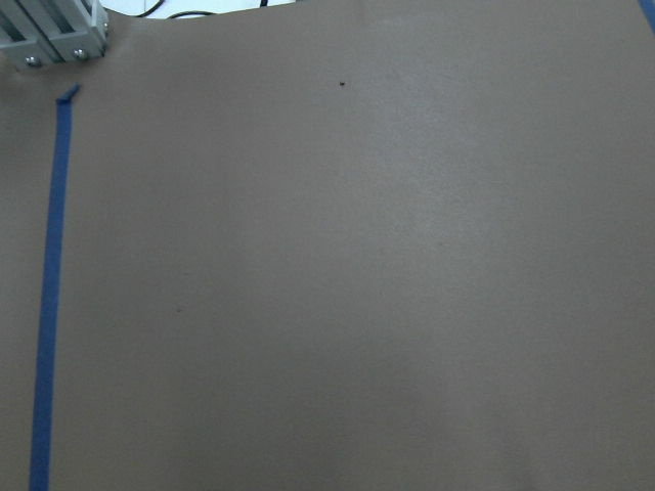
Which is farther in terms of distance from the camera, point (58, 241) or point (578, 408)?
point (58, 241)

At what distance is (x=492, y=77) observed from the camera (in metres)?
0.311

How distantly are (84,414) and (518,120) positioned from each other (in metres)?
0.303

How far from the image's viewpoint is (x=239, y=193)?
11.41 inches

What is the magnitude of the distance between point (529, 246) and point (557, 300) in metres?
0.033

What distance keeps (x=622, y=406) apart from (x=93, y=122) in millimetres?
353

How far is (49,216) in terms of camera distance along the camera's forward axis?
291mm

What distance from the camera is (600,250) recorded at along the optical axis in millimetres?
265

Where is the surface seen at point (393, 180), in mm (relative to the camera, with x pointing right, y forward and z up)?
(39, 288, 39)

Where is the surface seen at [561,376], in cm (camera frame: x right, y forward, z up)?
(11.9, 24.2, -6.8)

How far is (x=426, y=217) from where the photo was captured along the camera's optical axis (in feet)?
0.911

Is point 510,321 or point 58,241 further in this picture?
point 58,241

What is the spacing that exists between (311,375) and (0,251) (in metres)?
0.203

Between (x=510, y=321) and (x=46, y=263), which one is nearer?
(x=510, y=321)

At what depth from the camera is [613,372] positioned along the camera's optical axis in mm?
241

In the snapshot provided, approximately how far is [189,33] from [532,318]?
0.295 metres

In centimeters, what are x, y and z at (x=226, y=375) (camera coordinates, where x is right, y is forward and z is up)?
(-5.4, 25.1, -7.0)

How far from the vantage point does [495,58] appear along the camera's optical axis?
316 millimetres

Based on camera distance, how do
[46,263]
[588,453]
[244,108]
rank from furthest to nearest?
[244,108], [46,263], [588,453]

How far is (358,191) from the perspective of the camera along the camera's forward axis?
286mm

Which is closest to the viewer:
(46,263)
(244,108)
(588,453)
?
(588,453)

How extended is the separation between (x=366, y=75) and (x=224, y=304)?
0.581 ft

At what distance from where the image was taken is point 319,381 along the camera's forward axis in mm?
247
